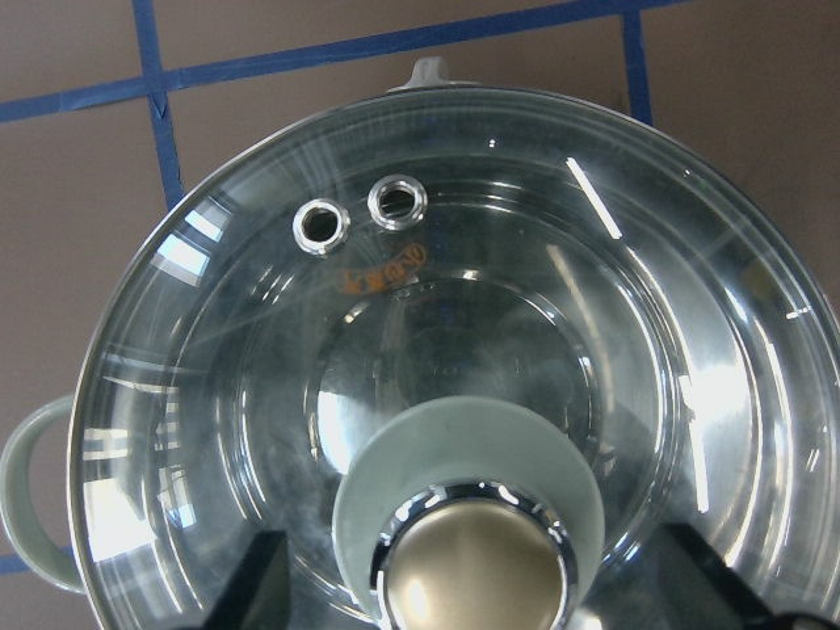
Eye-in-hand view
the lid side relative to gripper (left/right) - right
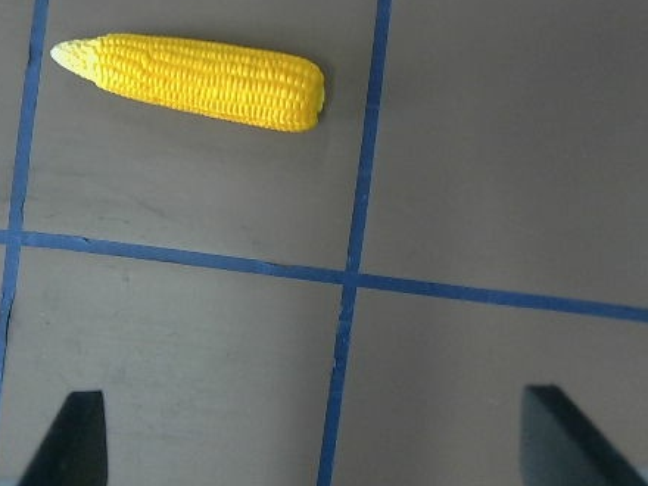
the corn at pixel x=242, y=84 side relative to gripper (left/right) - left
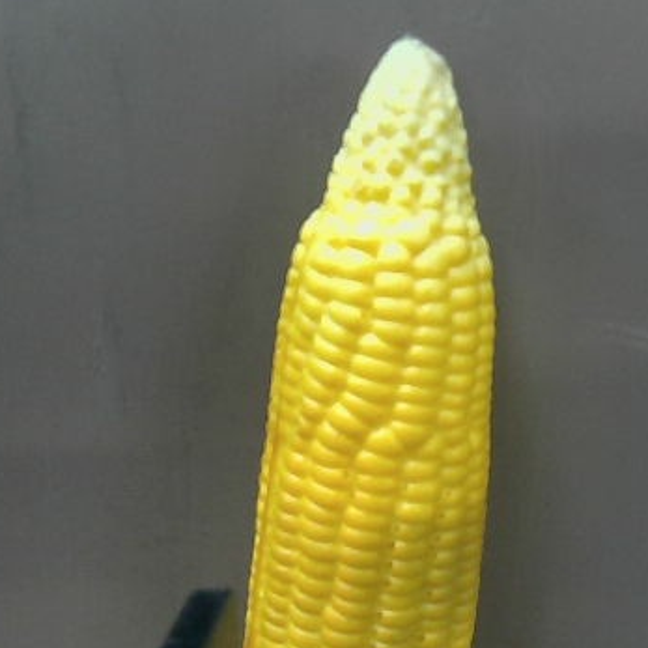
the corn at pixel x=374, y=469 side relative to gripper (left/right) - left
